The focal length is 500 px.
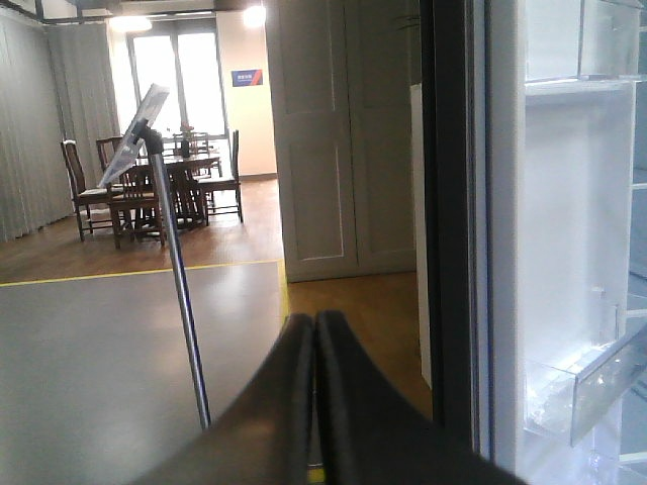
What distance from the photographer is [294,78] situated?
3262mm

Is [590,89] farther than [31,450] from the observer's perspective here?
No

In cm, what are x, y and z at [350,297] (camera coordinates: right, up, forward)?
(23.3, -48.0, 312.2)

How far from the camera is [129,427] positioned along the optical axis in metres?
1.89

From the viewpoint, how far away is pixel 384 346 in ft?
8.00

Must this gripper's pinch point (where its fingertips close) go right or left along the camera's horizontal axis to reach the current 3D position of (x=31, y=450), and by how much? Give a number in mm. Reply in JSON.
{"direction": "left", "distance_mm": 1014}

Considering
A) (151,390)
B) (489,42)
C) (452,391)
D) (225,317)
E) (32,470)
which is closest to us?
(489,42)

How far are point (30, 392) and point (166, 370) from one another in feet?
1.93

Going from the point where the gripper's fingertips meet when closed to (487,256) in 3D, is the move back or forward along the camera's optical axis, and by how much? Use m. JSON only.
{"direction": "forward", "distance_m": 0.417}

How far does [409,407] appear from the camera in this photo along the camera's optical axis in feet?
0.25

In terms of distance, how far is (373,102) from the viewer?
129.88 inches

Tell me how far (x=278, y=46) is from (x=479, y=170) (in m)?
2.94

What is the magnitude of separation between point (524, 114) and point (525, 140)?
2.61 inches

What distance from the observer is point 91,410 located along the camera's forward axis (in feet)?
6.70

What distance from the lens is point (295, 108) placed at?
3.30m

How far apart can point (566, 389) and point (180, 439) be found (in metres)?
1.58

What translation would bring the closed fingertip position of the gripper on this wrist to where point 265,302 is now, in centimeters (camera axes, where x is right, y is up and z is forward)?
(-29.7, -47.9, 298.4)

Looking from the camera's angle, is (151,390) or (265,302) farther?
(265,302)

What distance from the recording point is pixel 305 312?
2.93 meters

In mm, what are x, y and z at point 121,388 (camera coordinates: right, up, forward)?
(-835, -731, 2192)

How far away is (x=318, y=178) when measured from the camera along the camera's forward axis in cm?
340.1

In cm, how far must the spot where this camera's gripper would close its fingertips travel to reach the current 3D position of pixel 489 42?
46.2

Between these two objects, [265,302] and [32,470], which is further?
[265,302]

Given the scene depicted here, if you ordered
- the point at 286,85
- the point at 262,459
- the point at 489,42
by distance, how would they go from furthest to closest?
the point at 286,85, the point at 489,42, the point at 262,459

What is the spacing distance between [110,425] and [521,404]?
179.4cm

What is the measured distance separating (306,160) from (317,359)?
3307mm

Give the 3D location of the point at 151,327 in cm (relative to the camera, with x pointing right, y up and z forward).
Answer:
(-92.1, -60.8, 285.0)
